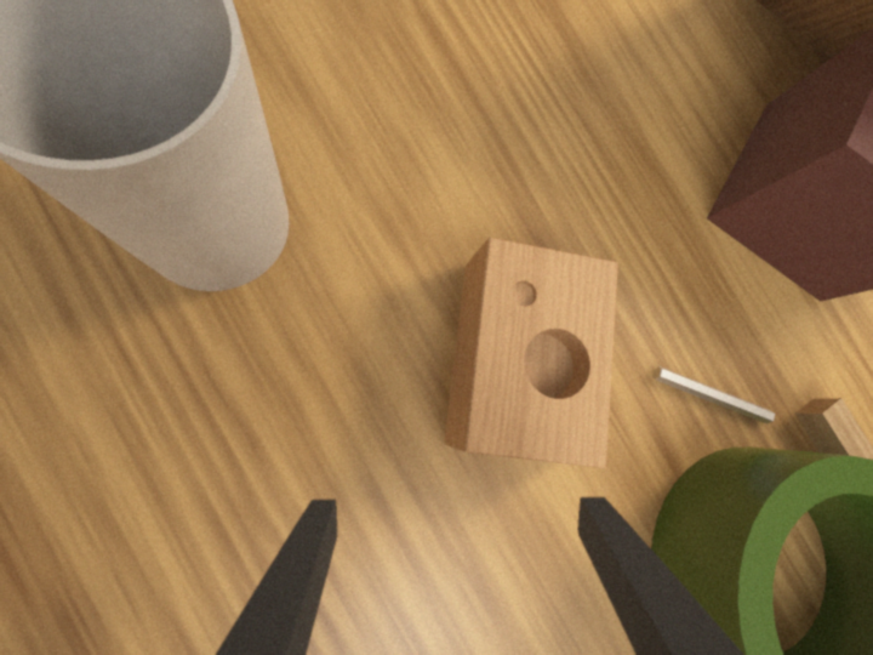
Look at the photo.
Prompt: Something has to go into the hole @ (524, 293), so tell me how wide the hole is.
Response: ~10 mm.

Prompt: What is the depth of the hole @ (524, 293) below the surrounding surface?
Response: ~3 mm.

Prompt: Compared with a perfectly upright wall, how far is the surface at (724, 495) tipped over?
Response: ~0 deg.

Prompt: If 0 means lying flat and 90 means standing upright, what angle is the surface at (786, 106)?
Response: ~90 deg.

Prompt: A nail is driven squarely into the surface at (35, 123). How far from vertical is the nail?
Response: ~90 deg.

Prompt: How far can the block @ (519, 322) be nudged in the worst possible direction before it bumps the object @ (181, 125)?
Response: ~76 mm.

